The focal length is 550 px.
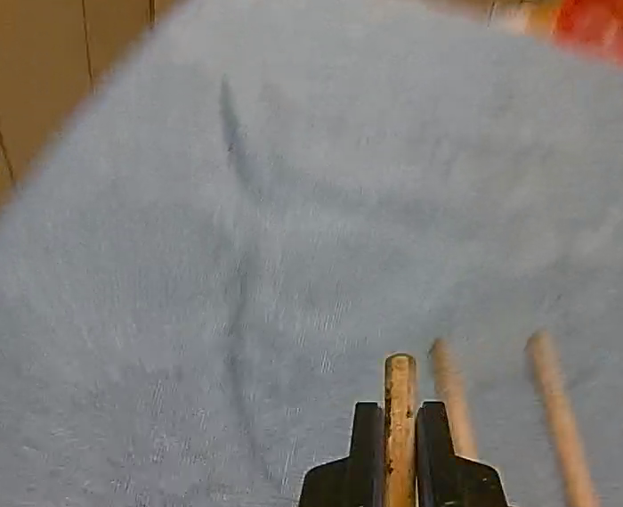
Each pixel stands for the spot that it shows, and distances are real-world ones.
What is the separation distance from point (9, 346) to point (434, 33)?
1.332ft

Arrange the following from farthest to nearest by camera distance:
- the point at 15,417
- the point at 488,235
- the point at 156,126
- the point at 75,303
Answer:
the point at 156,126, the point at 488,235, the point at 75,303, the point at 15,417

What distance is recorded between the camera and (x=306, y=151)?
318 millimetres

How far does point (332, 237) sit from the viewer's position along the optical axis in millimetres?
278

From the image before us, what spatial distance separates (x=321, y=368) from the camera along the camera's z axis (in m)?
0.230

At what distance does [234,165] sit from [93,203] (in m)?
0.082

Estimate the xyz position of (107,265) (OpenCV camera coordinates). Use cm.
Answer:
(-9.9, 0.5, 25.1)

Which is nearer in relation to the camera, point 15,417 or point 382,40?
point 15,417

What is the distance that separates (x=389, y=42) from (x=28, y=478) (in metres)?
0.394

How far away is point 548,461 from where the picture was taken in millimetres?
210

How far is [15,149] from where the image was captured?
113.4 cm

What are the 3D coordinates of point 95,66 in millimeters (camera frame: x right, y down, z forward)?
(-617, -520, 1388)

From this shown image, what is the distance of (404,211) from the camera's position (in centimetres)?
29.6

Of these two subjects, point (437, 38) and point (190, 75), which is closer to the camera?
point (190, 75)

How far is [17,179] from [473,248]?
3.982 feet

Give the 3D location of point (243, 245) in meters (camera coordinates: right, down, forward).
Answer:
(-0.034, -0.004, 0.268)

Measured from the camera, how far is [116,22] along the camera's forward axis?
1.402m

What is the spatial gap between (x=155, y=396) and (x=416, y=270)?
0.140 metres

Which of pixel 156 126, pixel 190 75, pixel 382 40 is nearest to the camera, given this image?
pixel 156 126

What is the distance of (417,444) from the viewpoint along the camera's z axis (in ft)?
0.349

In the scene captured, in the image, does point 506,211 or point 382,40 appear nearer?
point 506,211

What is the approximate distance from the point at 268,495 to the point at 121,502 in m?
0.057

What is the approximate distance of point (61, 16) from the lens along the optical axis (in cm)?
113.4
